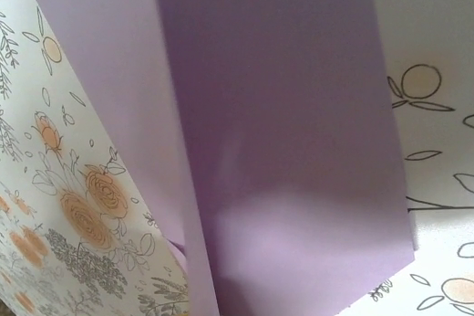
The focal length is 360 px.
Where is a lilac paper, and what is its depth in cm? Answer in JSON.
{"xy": [290, 131], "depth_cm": 8.9}
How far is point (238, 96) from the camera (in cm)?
9.2
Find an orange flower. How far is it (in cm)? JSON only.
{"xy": [81, 215], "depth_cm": 19.8}
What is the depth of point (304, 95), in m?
0.082
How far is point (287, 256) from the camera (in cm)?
11.3
